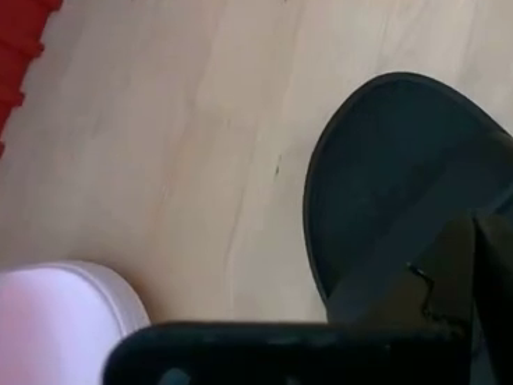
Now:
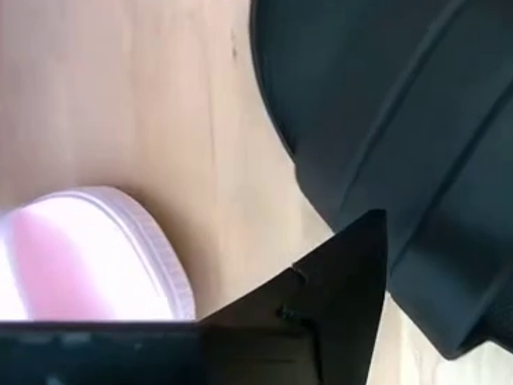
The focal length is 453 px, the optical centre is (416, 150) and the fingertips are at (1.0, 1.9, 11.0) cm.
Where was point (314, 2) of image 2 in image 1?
[372, 154]
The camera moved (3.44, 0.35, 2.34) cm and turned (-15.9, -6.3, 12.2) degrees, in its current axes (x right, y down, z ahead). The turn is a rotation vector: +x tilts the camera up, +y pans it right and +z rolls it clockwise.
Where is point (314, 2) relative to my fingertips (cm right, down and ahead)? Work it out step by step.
Same point in image 1: (372, 154)
Lens distortion: small
Corrected for the turn = (372, 154) rotated by (15.9, 6.3, -12.2) degrees = (409, 31)
Shift in x = 409 - 314 = 95 px
Pixels from centre = 409 - 416 = -7 px
Depth = (focal length * move right - pixels from centre * move ahead) / shift = (453 * 3.44 - (-7) * 2.34) / 95 = (1558.32 - (-16.38)) / 95 = 1574.7 / 95 = 16.6 cm
Right of the camera = (x - centre x) * depth / focal length = (314 - 416) * 16.6 / 453 = -3.7 cm
Down from the camera = (y - centre y) * depth / focal length = (2 - 150) * 16.6 / 453 = -5.4 cm
From the fingertips = (right, down, depth) - fingertips = (-3.7, -5.4, 16.6) - (1.0, 1.9, 11.0) = (-4.7, -7.3, 5.6) cm
Would the fingertips close on that exact spot? no
